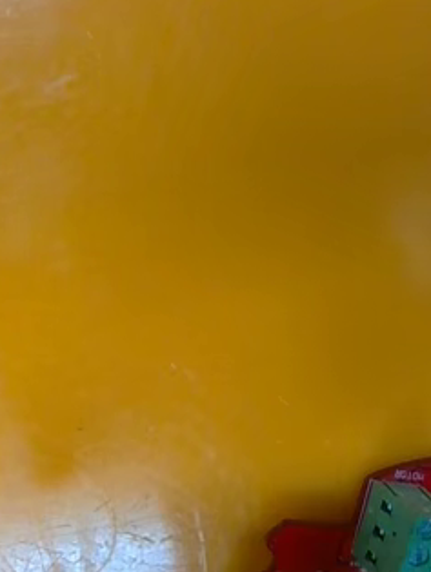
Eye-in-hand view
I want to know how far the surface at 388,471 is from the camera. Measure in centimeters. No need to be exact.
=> The surface at 388,471 sits about 13 centimeters away.
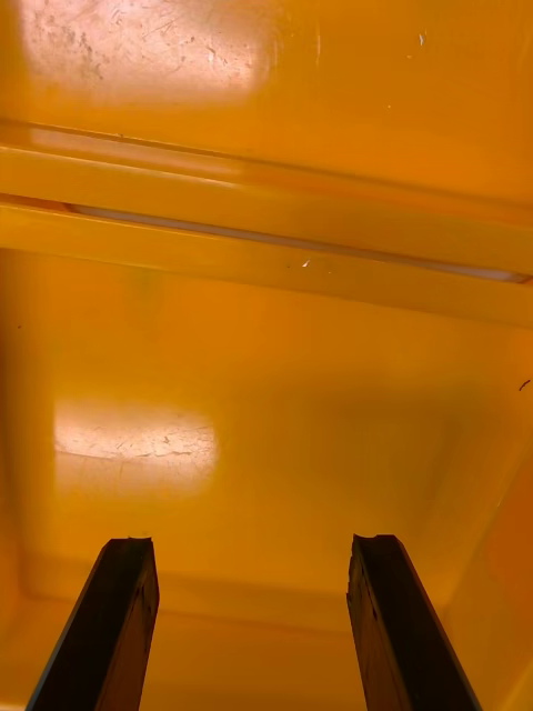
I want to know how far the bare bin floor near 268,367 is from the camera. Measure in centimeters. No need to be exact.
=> The bare bin floor near 268,367 sits about 23 centimeters away.
